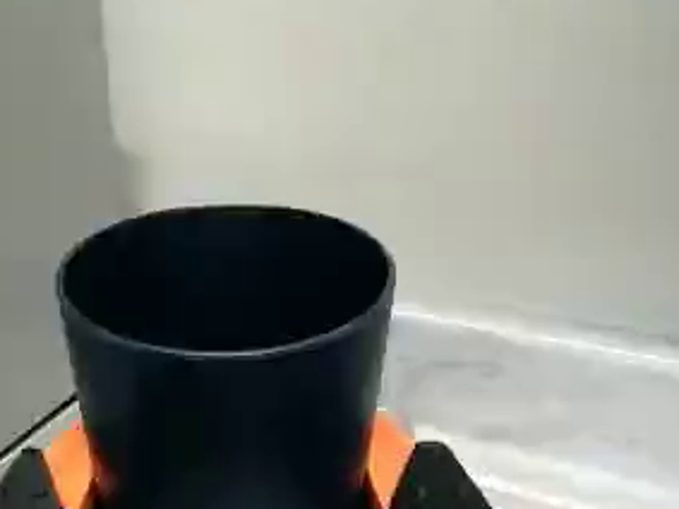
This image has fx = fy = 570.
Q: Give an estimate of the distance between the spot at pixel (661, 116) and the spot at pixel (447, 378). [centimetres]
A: 20.3 centimetres
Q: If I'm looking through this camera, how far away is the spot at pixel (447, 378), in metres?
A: 0.430 metres
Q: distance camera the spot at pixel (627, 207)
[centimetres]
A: 39.7 centimetres
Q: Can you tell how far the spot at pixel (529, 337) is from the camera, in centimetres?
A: 41.3 centimetres
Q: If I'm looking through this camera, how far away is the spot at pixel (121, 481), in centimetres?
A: 9.9 centimetres
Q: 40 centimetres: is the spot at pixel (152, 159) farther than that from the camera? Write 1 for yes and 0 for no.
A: 1
